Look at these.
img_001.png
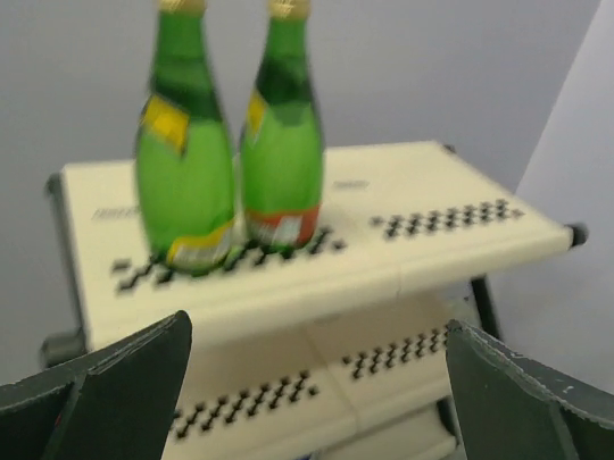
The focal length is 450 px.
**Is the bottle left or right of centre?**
Left

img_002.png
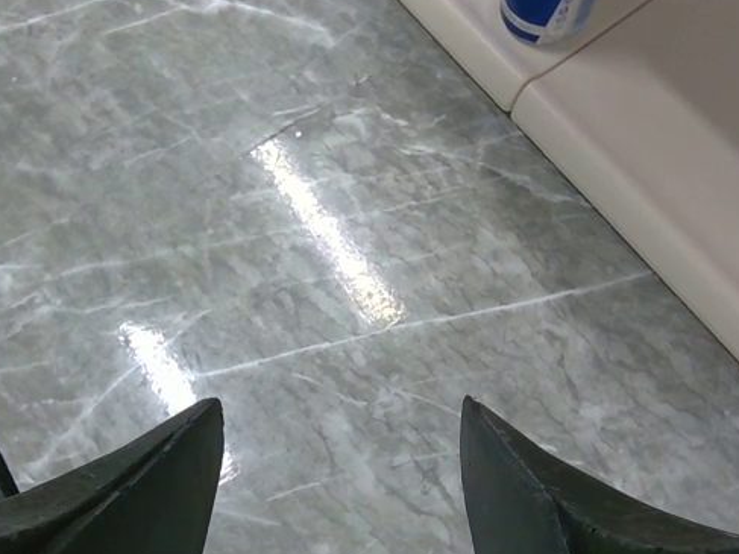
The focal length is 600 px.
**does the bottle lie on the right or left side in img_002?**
Right

